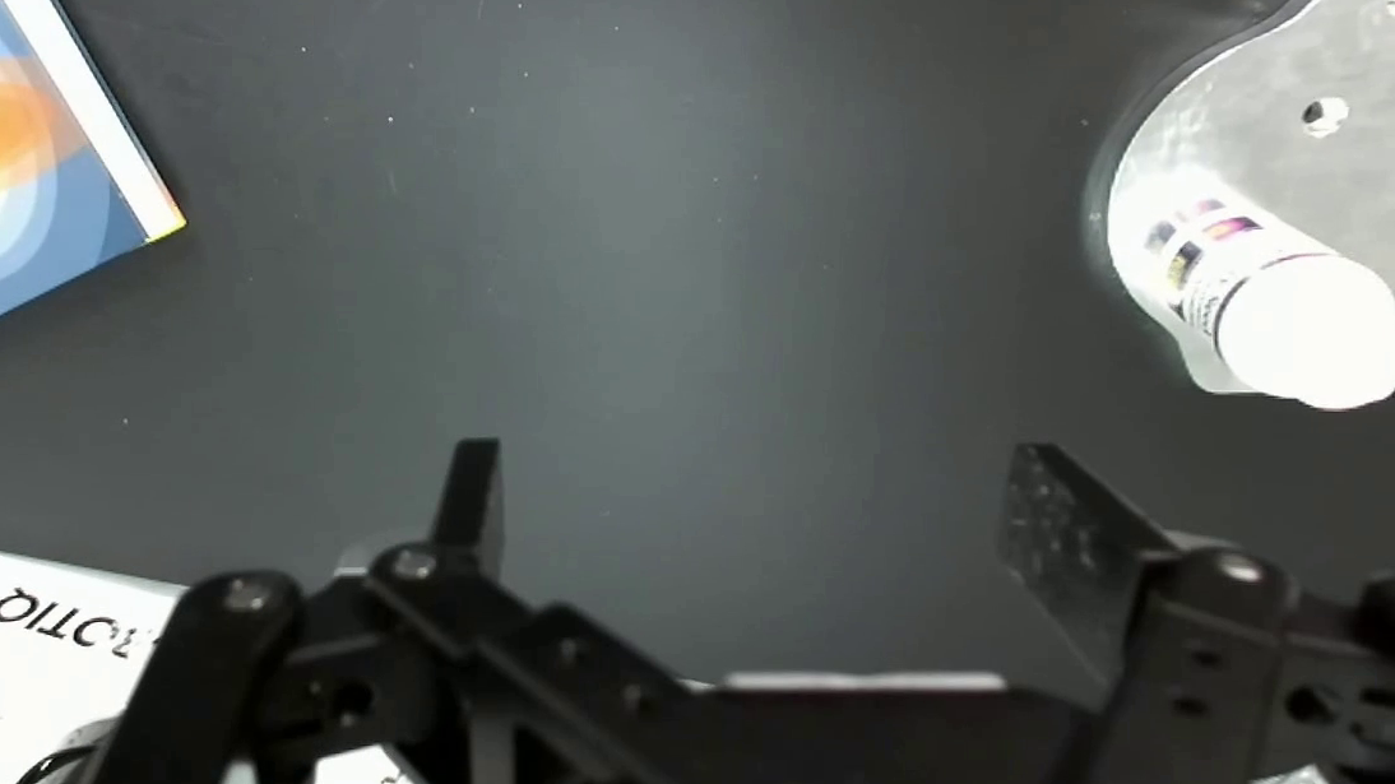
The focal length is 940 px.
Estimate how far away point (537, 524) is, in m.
0.579
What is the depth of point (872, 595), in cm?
55.1
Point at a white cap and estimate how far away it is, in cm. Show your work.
Location: (1307, 321)
Opposite edges: (1306, 256), (1306, 403)
Apparent span = 403 - 256 = 147 px
Real span ≈ 5.5 cm
Distance = focal length · real span / apparent span = 940 · 5.5 / 147 = 35.2 cm
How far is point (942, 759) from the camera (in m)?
0.086
